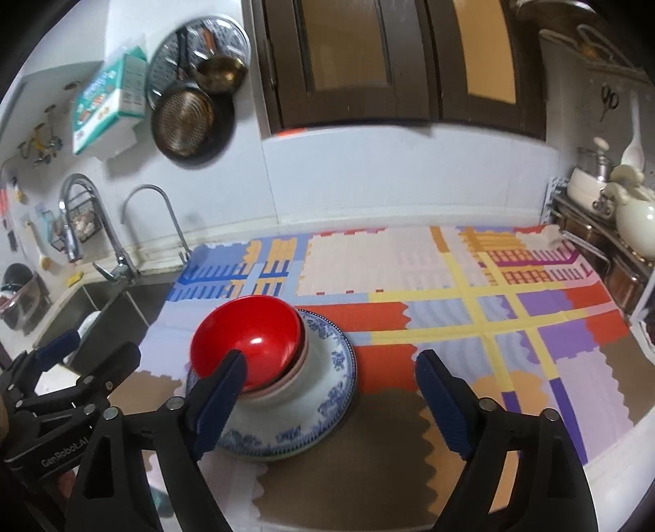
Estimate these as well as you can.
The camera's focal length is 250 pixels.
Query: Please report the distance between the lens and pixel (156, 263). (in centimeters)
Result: 62.3
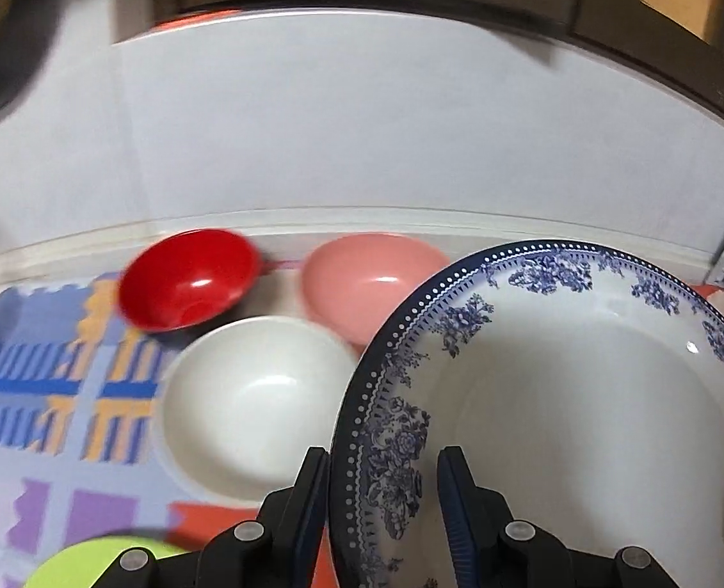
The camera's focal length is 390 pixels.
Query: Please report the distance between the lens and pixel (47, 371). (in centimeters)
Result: 27.7
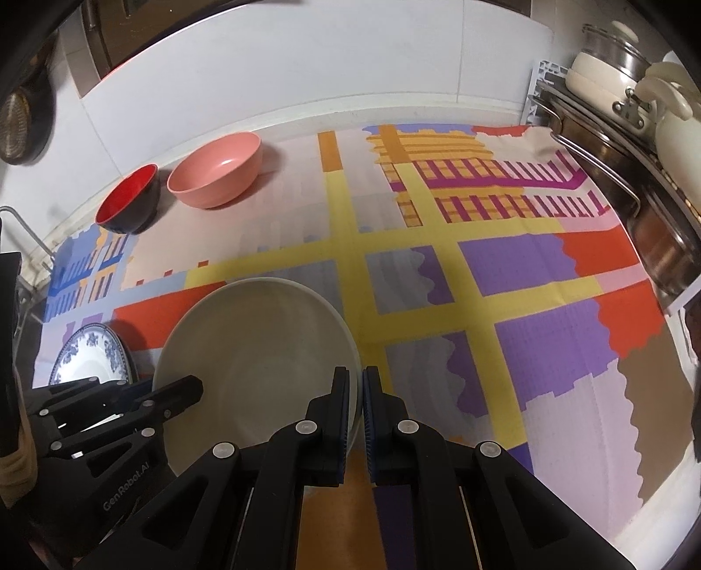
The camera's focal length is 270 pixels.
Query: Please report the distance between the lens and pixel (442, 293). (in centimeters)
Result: 20.6
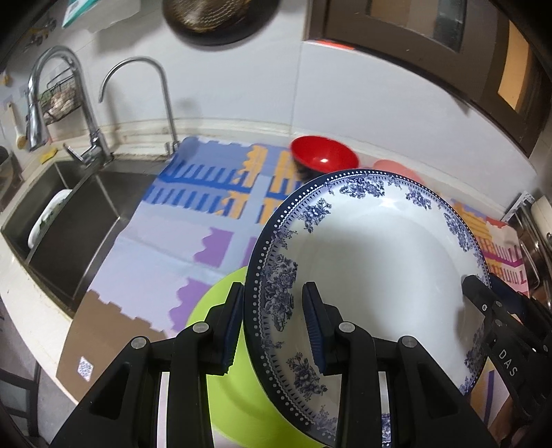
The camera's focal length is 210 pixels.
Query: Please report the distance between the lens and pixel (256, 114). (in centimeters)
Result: 38.7
